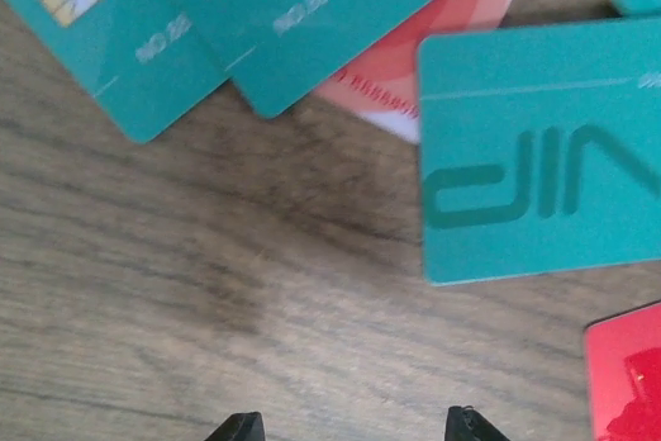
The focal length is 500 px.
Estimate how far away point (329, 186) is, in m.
0.106
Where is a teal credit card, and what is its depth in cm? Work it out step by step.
Position in the image: (583, 148)
Endpoints: (579, 24), (599, 265)
Size in the image = sqrt((599 - 579)^2 + (265 - 24)^2) = 242 px
Physical size: about 5.4 cm
Depth = focal length * physical size / size in the image = 500 * 5.4 / 242 = 11.2 cm
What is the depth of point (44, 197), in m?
0.099
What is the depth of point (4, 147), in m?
0.094
